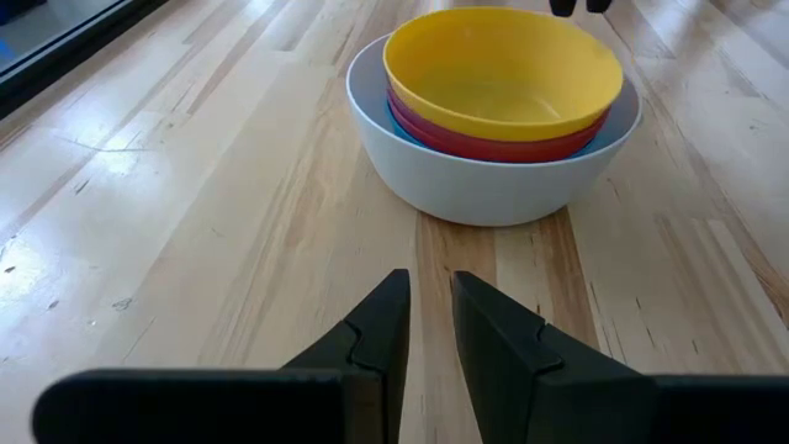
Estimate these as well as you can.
In this wrist-cam shot, is the yellow bowl at pixel 507,74 on the left or the right side of the fingers?
a) right
b) left
-> a
Does the end effector have to travel left to line up with the white bowl at pixel 493,185?
a) Yes
b) No
-> b
How far forward must the end effector still travel before its fingertips draw even with the yellow bowl at pixel 507,74?
a) 28.9 centimetres
b) 17.8 centimetres
c) 6.7 centimetres
d) 10.9 centimetres
-> b
How far to go forward till I'm level with the white bowl at pixel 493,185?
a) 8.0 centimetres
b) 4.0 centimetres
-> a
